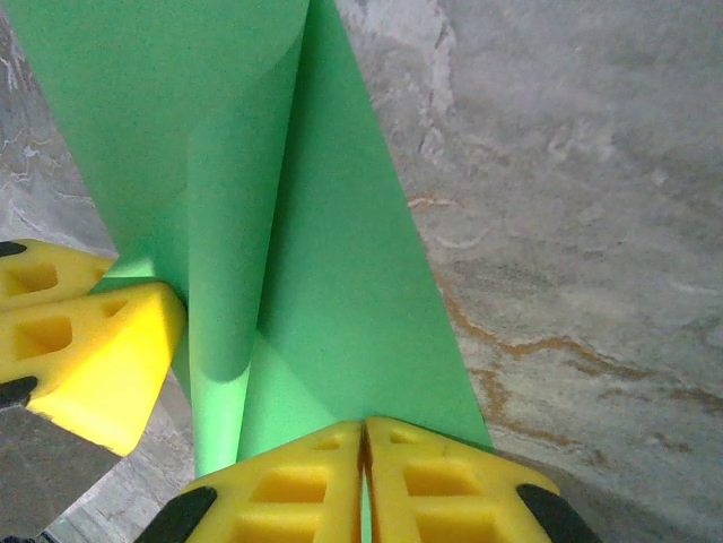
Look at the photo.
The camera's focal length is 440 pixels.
Judge whether the surface at (285, 48) lies more than 6 inches away from the camera. Reply YES or NO.
Answer:
NO.
Tell me the distance from the viewpoint to the surface at (377, 436).
Answer:
That's 3.2 inches.
Find the depth of the surface at (51, 359).
Answer:
The surface at (51, 359) sits about 3.5 inches away.
How far into the scene is the surface at (153, 272), counting from the camera?
Answer:
It's roughly 4.5 inches from the lens.
